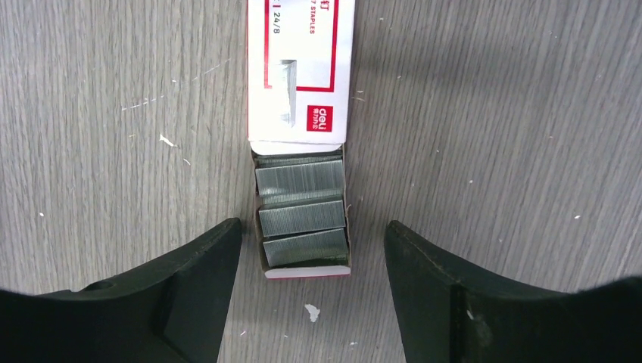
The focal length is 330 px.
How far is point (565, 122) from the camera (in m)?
0.14
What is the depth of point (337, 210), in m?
0.14
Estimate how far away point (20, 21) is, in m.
0.13
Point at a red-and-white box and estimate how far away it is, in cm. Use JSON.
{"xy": [300, 29], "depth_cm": 11.9}
